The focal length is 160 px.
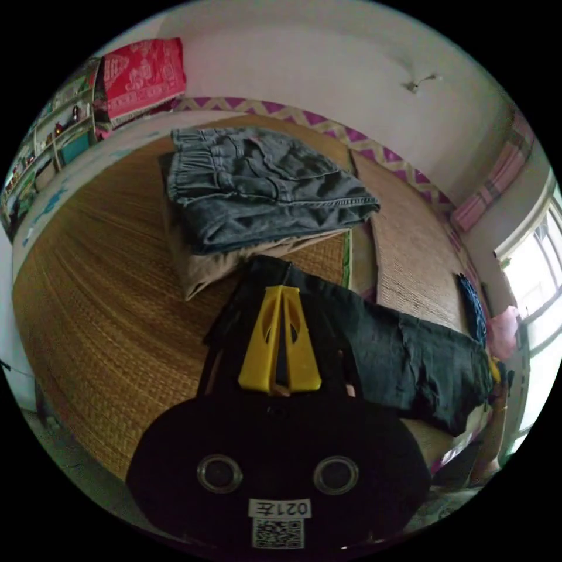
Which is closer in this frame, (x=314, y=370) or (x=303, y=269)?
(x=314, y=370)

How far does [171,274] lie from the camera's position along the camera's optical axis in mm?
270

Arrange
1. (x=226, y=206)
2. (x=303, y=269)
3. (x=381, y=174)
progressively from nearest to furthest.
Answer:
(x=226, y=206), (x=303, y=269), (x=381, y=174)

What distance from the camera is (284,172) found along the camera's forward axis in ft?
0.926

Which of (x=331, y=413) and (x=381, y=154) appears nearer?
(x=331, y=413)

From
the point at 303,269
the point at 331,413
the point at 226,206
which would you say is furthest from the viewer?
the point at 303,269

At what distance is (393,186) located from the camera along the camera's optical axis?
1.071m

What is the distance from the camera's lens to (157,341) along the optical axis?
0.214 metres

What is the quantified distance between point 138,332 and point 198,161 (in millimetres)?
290

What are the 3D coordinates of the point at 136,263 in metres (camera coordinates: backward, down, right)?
(-0.258, -0.047, -0.304)

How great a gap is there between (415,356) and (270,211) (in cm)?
49.0

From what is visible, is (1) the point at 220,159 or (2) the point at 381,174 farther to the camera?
(2) the point at 381,174

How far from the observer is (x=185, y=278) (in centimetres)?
23.8

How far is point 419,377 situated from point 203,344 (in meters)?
0.511

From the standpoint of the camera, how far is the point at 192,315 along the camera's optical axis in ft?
0.819

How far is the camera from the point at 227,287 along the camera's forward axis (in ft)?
0.947

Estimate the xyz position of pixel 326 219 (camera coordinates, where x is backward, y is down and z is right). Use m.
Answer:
(-0.338, -0.144, 0.091)

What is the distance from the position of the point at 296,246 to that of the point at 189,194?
0.801 ft

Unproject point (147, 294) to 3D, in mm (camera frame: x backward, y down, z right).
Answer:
(-241, 14, -249)

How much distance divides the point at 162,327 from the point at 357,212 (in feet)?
1.563

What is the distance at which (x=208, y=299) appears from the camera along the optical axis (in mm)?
270

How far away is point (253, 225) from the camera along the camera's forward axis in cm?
24.1

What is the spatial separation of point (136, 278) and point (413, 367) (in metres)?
0.659
